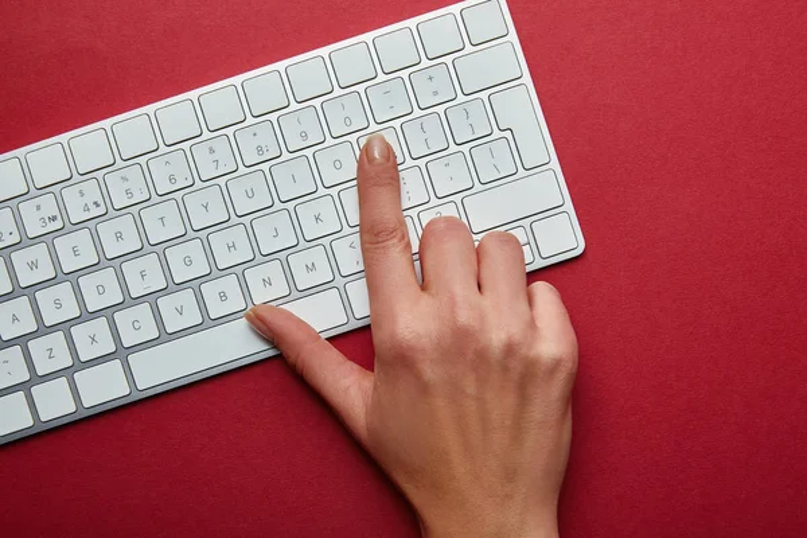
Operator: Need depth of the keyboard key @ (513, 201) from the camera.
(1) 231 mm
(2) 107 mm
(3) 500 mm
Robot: (3)
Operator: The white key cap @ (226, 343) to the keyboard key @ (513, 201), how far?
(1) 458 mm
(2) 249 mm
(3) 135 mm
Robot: (3)
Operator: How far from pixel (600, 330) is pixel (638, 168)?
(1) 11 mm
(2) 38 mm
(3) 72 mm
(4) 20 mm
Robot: (3)
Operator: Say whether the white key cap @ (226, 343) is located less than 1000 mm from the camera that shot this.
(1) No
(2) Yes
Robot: (2)
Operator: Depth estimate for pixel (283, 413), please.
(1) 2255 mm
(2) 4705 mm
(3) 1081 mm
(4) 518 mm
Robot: (4)
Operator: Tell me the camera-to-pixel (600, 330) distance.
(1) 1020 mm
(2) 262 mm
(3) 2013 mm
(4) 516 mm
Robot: (4)
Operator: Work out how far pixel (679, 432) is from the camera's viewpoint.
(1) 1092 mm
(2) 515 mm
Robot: (2)
